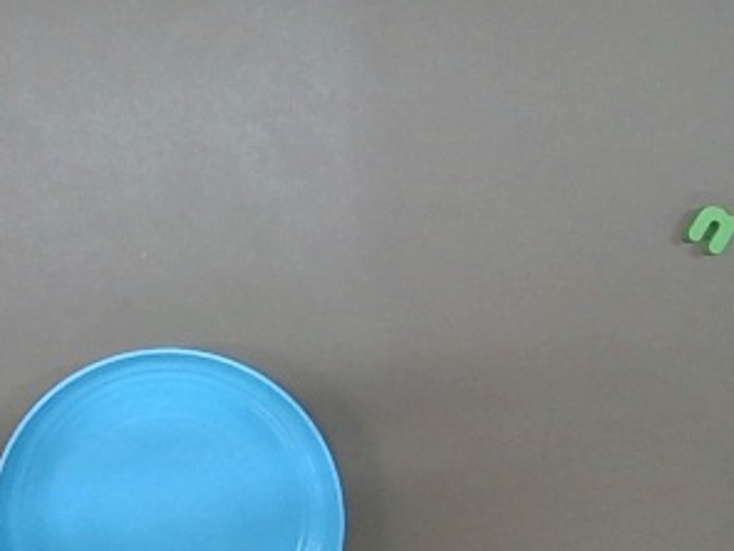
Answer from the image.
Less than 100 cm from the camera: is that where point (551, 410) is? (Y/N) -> Y
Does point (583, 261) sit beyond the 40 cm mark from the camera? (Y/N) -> Y
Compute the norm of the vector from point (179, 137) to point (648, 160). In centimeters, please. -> 27.1 cm
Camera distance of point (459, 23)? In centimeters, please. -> 56.5 cm
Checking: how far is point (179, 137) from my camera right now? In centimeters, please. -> 53.7 cm
